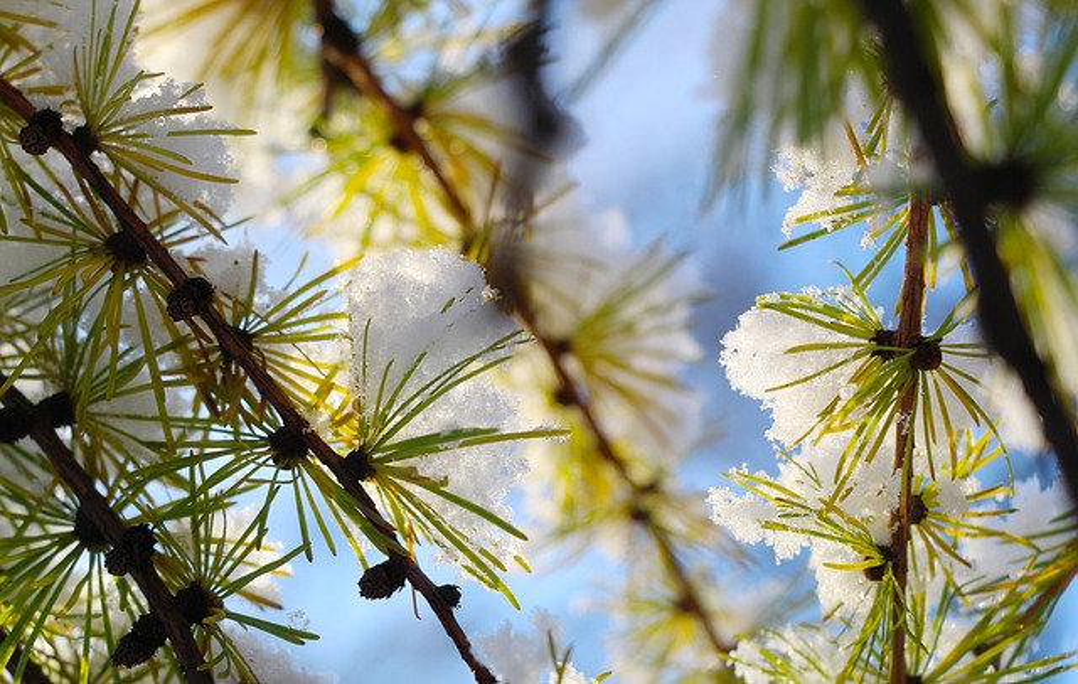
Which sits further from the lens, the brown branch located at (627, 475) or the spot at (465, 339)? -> The brown branch located at (627, 475) is the farther one.
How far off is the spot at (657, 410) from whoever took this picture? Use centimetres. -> It's 27.2 cm away.
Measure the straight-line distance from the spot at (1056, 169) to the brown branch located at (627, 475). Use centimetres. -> About 13.8 cm.
